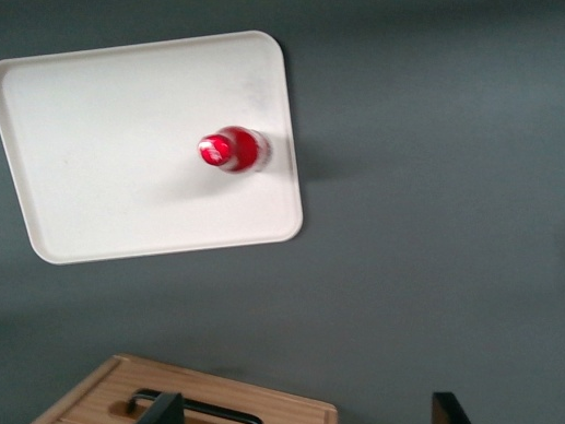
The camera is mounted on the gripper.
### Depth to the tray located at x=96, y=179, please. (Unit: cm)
56.5 cm

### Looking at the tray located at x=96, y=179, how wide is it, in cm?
27.1 cm

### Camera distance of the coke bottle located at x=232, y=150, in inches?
15.2 in

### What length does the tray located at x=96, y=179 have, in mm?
382 mm

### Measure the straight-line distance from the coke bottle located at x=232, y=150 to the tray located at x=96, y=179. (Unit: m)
0.287 m

